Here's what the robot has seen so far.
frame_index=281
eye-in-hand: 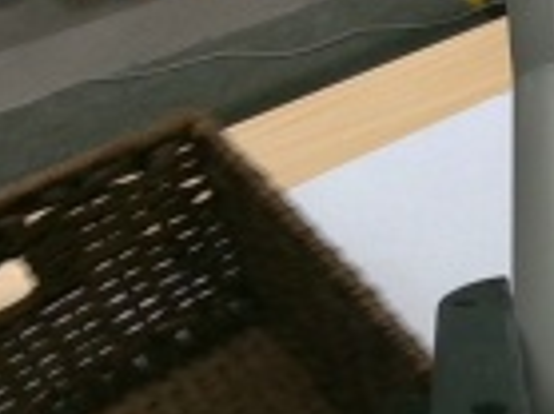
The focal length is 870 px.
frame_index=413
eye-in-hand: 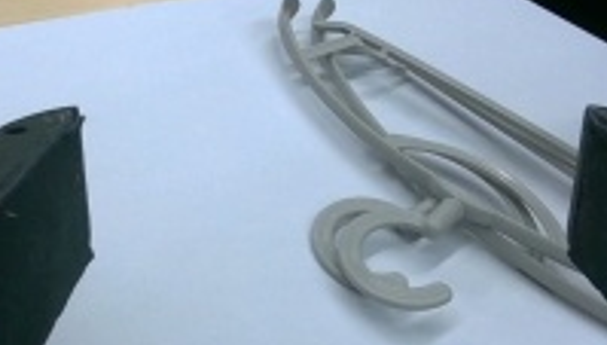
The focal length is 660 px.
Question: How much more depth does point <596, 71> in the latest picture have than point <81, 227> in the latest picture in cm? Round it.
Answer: 49

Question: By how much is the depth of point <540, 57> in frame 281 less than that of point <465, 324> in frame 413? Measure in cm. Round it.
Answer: 23

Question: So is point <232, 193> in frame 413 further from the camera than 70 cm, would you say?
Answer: Nope

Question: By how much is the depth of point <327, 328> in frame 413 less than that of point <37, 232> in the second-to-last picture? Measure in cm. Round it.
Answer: 6

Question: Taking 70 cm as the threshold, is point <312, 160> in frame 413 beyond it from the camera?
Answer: Nope

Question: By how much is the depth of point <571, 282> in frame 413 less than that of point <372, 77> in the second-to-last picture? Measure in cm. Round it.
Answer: 27

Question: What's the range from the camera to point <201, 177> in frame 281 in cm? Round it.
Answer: 41

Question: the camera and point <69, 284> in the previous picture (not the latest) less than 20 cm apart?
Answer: Nope

